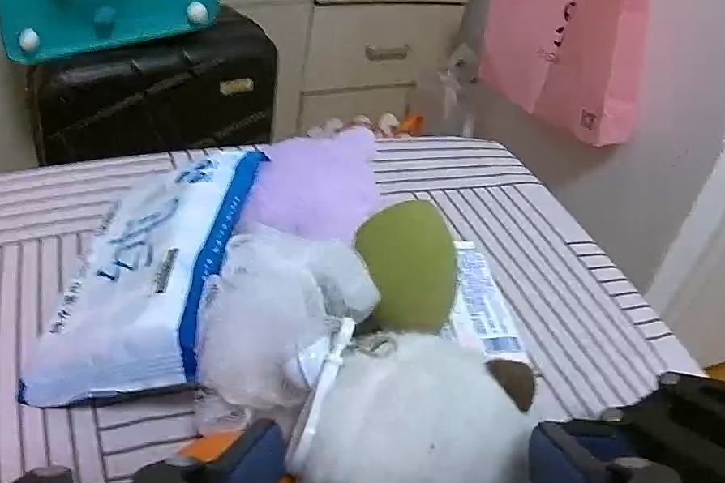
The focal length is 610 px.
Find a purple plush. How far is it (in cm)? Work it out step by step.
Pixel: (313, 181)
Opposite edges: (258, 175), (376, 186)
Size in pixels = √((376 - 258)² + (186 - 175)²) = 119 px
Actual size ≈ 5.4 cm
Distance = focal length · actual size / size in pixels = 610 · 5.4 / 119 = 27.7 cm
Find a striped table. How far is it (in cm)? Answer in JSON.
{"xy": [556, 245], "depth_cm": 32.5}
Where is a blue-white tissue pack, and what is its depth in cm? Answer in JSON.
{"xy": [137, 278], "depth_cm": 20.0}
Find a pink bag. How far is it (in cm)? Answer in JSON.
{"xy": [566, 35], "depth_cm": 83.5}
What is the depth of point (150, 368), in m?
0.18
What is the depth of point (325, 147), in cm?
27.9
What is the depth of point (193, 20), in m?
0.69
